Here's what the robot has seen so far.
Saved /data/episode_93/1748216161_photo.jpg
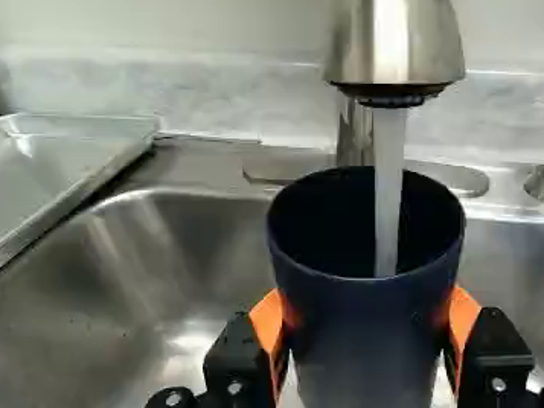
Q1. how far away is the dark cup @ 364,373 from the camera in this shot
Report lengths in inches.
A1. 4.9 in

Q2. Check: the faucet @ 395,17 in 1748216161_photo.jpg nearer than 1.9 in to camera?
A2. No

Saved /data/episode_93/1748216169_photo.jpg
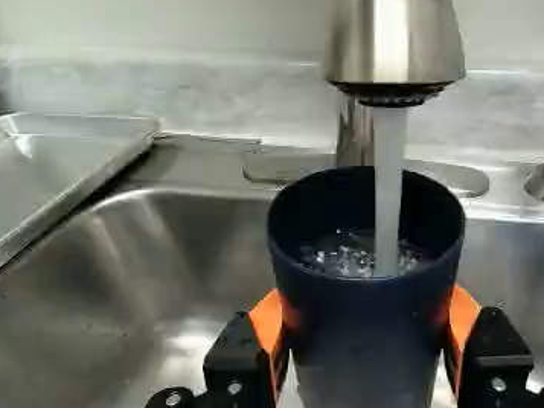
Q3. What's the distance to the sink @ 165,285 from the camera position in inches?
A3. 18.2 in

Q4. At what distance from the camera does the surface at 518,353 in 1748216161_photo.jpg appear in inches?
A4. 4.1 in

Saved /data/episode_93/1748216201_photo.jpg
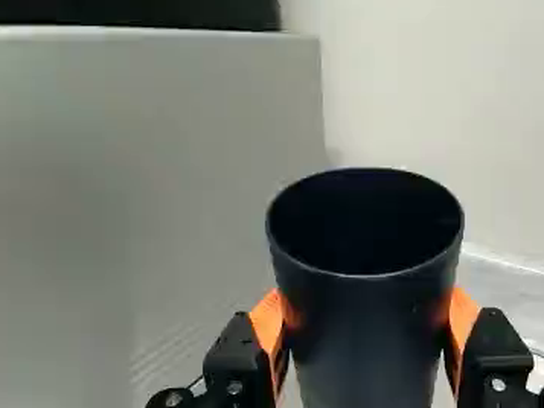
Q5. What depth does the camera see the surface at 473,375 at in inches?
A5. 4.3 in

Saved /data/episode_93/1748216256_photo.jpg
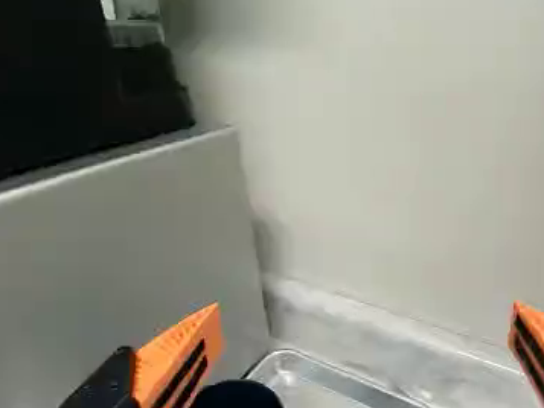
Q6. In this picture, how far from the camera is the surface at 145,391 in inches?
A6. 5.0 in

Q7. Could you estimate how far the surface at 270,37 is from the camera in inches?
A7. 15.6 in

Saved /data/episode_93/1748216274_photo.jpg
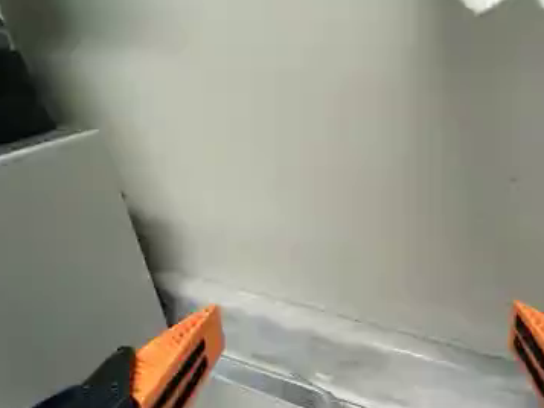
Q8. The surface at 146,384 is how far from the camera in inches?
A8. 5.2 in

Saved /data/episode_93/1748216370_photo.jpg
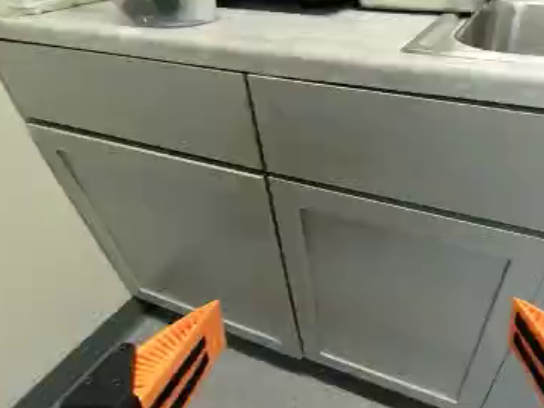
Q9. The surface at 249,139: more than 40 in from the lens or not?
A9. No

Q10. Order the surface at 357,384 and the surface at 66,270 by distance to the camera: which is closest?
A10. The surface at 357,384

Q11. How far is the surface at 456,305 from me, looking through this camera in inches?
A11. 22.3 in

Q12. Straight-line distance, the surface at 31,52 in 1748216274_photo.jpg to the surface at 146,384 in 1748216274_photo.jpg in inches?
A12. 20.3 in

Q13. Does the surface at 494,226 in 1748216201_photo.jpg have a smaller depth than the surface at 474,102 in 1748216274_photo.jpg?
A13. No

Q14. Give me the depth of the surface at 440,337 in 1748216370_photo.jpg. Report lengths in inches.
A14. 25.3 in

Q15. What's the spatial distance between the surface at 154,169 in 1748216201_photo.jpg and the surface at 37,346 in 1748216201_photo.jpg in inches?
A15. 5.2 in

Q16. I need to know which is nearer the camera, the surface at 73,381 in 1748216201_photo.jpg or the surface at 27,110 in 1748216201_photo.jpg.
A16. The surface at 27,110 in 1748216201_photo.jpg

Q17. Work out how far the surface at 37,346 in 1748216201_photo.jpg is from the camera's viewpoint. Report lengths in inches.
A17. 10.1 in

